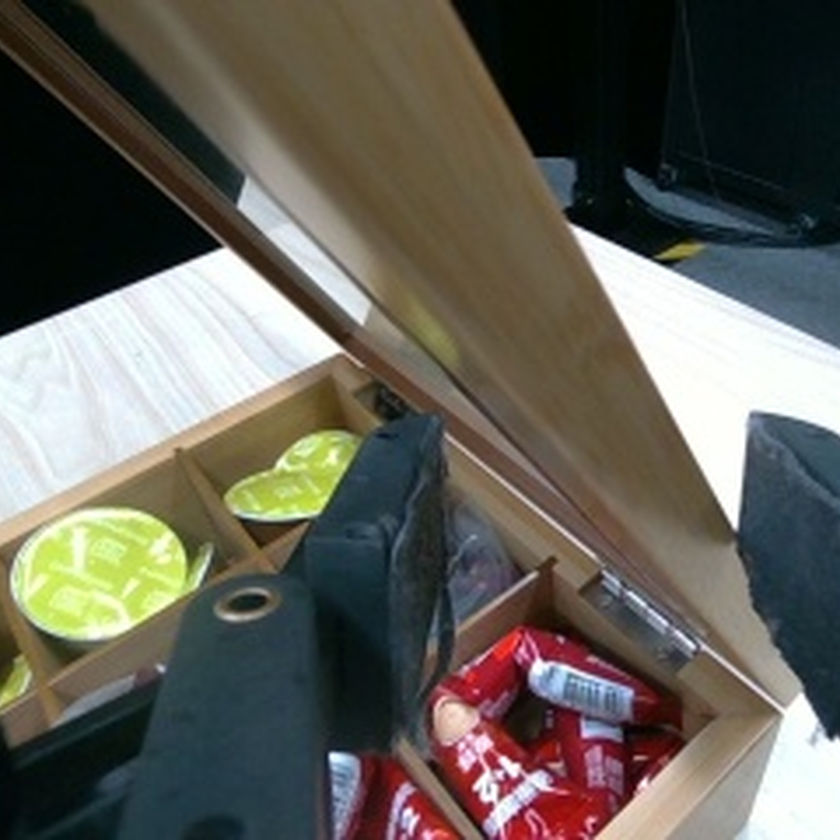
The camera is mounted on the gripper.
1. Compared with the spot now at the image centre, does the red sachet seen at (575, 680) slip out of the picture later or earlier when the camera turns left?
earlier
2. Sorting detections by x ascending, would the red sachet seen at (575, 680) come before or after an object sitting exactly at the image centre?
after
